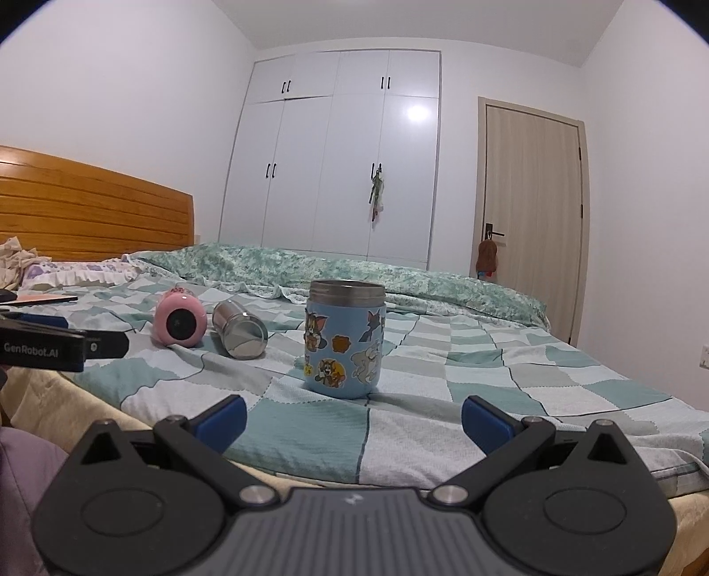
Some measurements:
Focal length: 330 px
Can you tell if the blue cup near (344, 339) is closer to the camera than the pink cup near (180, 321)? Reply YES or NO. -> YES
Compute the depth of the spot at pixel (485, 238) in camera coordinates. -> 7.0 feet
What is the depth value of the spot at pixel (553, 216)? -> 6.6 feet
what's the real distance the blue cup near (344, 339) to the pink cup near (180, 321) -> 0.8 feet
